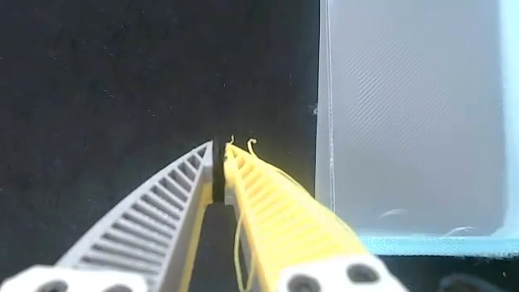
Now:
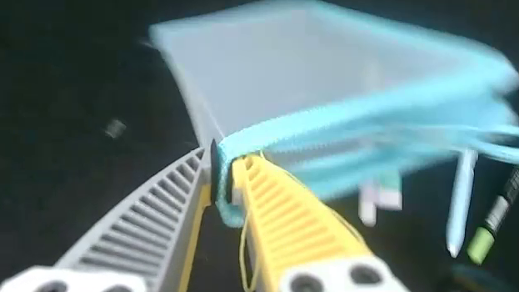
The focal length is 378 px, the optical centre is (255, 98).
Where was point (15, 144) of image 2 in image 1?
[211, 85]
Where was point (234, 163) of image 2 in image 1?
moved
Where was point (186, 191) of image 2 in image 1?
on the gripper
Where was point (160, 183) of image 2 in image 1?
on the gripper
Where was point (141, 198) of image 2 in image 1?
on the gripper
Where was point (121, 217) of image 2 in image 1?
on the gripper
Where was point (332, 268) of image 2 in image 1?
on the gripper
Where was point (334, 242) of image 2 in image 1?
on the gripper
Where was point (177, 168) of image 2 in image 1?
on the gripper
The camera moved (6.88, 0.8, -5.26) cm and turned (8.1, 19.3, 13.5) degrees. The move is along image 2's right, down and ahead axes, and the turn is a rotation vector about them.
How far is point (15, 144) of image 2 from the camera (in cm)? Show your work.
Same point in image 1: (211, 85)
Lens distortion: small
With the camera's turn undone = (211, 85) rotated by (-8.1, -19.3, -13.5) degrees = (76, 168)
Disparity in x = 76 − 15 = 61 px
Pixels from centre = 76 − 255 = -179 px
Depth = (focal length × move right − pixels from centre × move ahead) ÷ disparity = (378 × 6.88 − (-179) × (-5.26)) ÷ 61 = (2600.64 − 941.54) ÷ 61 = 1659.1 ÷ 61 = 27.2 cm
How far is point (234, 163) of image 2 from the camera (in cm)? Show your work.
Same point in image 1: it moved, so can't triangulate
Depth ≈ 12.6 cm
